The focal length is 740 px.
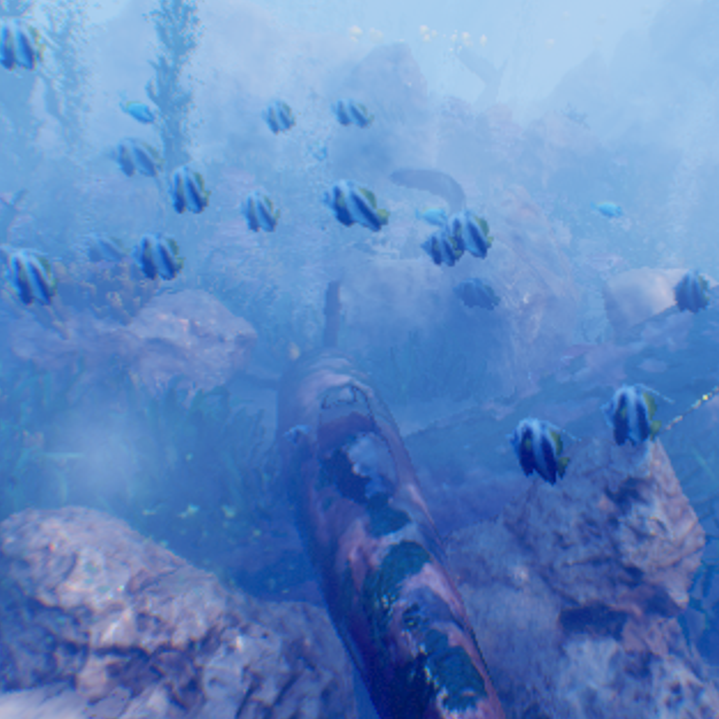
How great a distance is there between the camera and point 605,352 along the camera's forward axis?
1028cm

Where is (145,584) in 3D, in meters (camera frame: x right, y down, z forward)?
(-1.61, 1.74, 6.51)

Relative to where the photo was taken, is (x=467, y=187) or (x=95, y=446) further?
(x=467, y=187)

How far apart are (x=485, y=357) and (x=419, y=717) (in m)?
8.36

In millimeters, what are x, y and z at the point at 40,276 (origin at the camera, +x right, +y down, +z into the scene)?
(-2803, -809, 7304)

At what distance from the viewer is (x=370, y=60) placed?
22877 mm

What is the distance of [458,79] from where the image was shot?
2405 inches

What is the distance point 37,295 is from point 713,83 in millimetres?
31573

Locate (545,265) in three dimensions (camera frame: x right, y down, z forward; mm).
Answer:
(3808, -1930, 14321)

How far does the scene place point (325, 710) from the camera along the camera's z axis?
20.9ft

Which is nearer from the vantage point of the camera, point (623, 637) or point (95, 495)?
point (623, 637)

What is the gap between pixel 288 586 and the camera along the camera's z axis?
313 inches

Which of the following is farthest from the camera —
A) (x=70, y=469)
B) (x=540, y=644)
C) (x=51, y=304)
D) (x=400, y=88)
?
(x=400, y=88)

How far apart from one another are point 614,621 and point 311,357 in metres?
5.54

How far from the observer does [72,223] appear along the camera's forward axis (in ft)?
54.4

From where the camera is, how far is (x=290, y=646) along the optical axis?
6.35 meters

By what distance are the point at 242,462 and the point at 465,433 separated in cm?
284

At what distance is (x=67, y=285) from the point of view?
11.1 metres

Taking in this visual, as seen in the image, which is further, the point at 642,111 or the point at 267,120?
the point at 642,111

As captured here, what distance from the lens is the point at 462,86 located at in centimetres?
6155

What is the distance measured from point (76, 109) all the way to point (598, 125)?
21.9 meters

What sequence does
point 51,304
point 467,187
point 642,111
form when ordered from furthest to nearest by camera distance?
point 642,111 → point 467,187 → point 51,304

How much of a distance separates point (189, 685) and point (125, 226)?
44.7 ft
